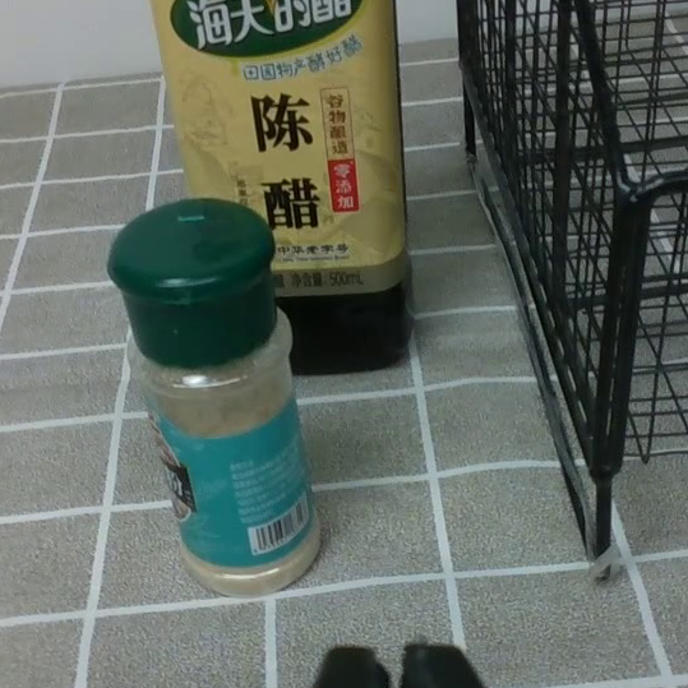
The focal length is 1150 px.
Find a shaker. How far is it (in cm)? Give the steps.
Position in the image: (217, 402)
Endpoints: (150, 415), (292, 379)
Apparent span = sqrt((292 - 150)^2 + (415 - 379)^2) = 146 px
Actual span ≈ 3.4 cm
Distance = focal length * actual span / apparent span = 1150 * 3.4 / 146 = 26.8 cm
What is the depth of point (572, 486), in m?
0.322
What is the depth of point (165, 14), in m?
0.284
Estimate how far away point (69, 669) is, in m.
0.289
